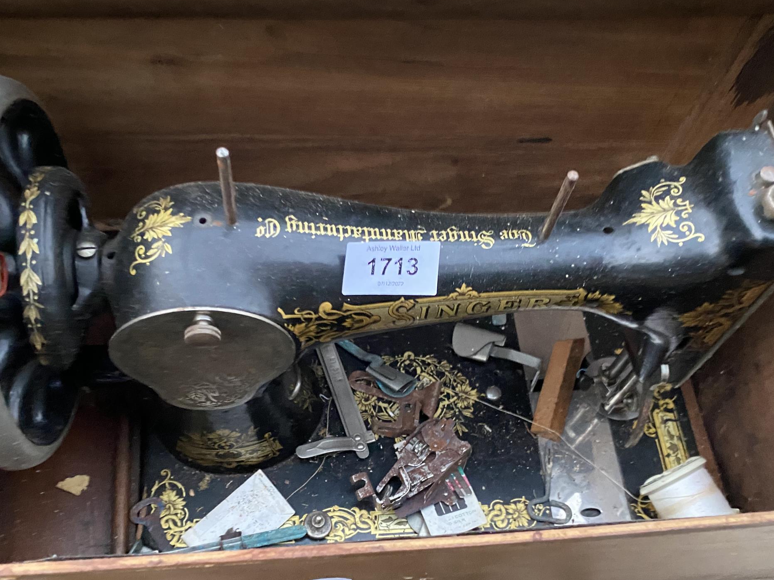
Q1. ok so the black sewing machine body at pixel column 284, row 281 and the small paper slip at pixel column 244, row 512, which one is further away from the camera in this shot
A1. The farther one is the small paper slip.

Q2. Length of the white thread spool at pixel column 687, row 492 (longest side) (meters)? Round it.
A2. It measures roughly 0.05 m.

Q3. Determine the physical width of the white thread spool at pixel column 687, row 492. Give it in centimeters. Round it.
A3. I'd estimate 3 cm.

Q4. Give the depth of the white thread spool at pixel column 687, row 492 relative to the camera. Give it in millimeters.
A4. I'd estimate 484 mm.

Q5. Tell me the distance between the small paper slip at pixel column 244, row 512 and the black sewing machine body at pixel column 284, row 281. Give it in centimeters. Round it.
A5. About 17 cm apart.

